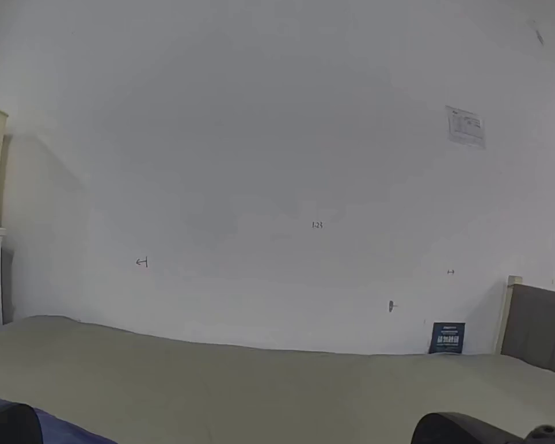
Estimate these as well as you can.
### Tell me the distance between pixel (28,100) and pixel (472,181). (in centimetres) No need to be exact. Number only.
200

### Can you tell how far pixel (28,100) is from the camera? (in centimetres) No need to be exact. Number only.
112

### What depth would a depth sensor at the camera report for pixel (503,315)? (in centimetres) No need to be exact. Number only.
123

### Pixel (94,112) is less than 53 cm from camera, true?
Nope

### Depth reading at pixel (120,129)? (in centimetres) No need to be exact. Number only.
116

